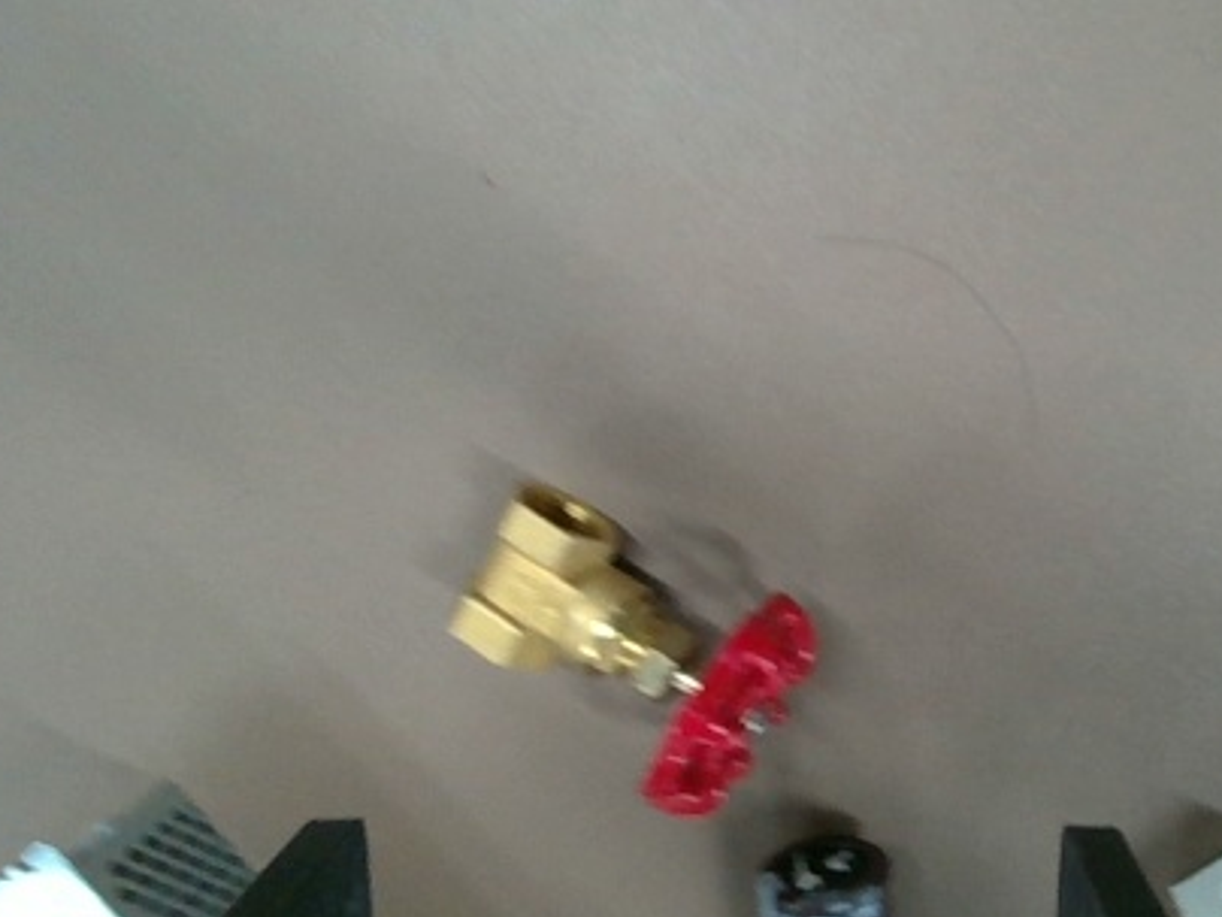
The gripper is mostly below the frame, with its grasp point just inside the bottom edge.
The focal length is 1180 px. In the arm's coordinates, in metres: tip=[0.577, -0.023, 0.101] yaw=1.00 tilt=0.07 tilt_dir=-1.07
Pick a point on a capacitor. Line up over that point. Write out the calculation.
Capacitor: at (821, 888)
Going straight down, the gripper lands at: (745, 714)
Error right in the image ≈ 0.015 m
Error up in the image ≈ -0.049 m
Image right, in the arm's axes = (cos(yaw), sin(yaw)) = (cos(1.00), sin(1.00)) = (0.540, 0.841)
Image up, in the arm's axes = (-sin(yaw), cos(yaw)) = (-0.841, 0.540)
Move = error right · image right + error up · image up = 0.015 · (0.540, 0.841) + (-0.049) · (-0.841, 0.540) = (0.049, -0.014) m
Goal = tip + move = (0.577, -0.023) + (0.049, -0.014) = (0.626, -0.037) m
Distance to move = √(0.049² + (-0.014)²) = 0.051 m
Already lined up (within 0.02 m)? 0.051 ≥ 0.02, so no
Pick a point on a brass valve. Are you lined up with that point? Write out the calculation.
Brass valve: at (552, 600)
Going straight down, the gripper lands at: (745, 714)
Error right in the image ≈ -0.042 m
Error up in the image ≈ 0.018 m
Image right, in the arm's axes = (cos(yaw), sin(yaw)) = (cos(1.00), sin(1.00)) = (0.540, 0.841)
Image up, in the arm's axes = (-sin(yaw), cos(yaw)) = (-0.841, 0.540)
Move = error right · image right + error up · image up = -0.042 · (0.540, 0.841) + 0.018 · (-0.841, 0.540) = (-0.038, -0.026) m
Goal = tip + move = (0.577, -0.023) + (-0.038, -0.026) = (0.539, -0.049) m
Distance to move = √((-0.038)² + (-0.026)²) = 0.046 m
Lined up (within 0.02 m)? 0.046 ≥ 0.02, so no
